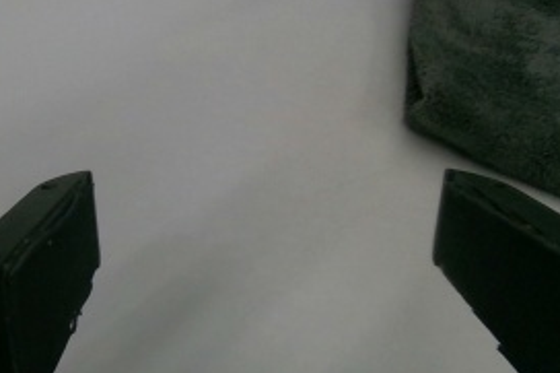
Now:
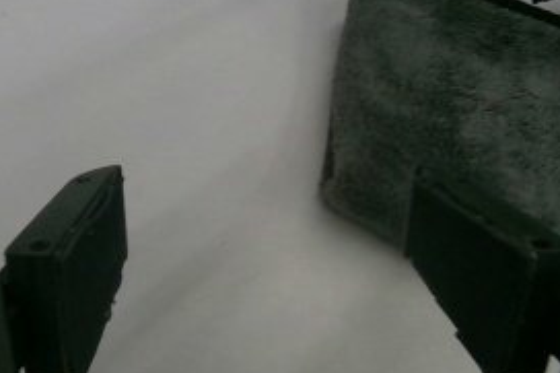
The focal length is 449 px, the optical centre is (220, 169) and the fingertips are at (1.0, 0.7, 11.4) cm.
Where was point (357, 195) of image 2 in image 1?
[445, 107]
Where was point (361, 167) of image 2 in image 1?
[447, 86]
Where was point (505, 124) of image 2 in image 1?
out of view
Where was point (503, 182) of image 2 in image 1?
out of view
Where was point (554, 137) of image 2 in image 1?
out of view
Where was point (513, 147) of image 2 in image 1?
out of view
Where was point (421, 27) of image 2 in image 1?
out of view
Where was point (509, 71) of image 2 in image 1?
out of view
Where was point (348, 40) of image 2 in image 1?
out of view
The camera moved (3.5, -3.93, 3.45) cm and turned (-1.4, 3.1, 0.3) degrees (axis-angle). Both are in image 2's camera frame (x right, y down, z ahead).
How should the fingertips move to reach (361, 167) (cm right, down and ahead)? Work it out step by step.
Same point in image 1: (447, 86)
Lens distortion: small
With the camera's turn undone = (447, 86) rotated by (1.4, -3.1, -0.3) degrees = (418, 76)
Parallax in y = 76 − 167 = -91 px
Pixels from centre = 76 − 169 = -93 px
Depth = (focal length × move down − pixels from centre × move ahead) ÷ parallax = (449 × (-3.93) − (-93) × 3.45) ÷ (-91) = (-1764.57 − (-320.85)) ÷ (-91) = -1443.72 ÷ (-91) = 15.9 cm
Right of the camera = (x − centre x) × depth ÷ focal length = (361 − 220) × 15.9 ÷ 449 = 5.0 cm
Down from the camera = (y − centre y) × depth ÷ focal length = (167 − 169) × 15.9 ÷ 449 = -0.1 cm
Offset = (right, down, depth) − fingertips = (5.0, -0.1, 15.9) − (1.0, 0.7, 11.4) = (4.0, -0.8, 4.5) cm
Would closing now pinch that exact spot? no
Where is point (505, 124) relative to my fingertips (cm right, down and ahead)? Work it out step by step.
Same point in image 1: out of view, so can't triangulate
Estimated depth ≈ 19.6 cm
Right of the camera ≈ 12.6 cm
Down from the camera ≈ -2.0 cm
Offset = (right, down, depth) − fingertips = (12.6, -2.0, 19.6) − (1.0, 0.7, 11.4) = (11.6, -2.7, 8.2) cm
Would closing now pinch that exact spot? no
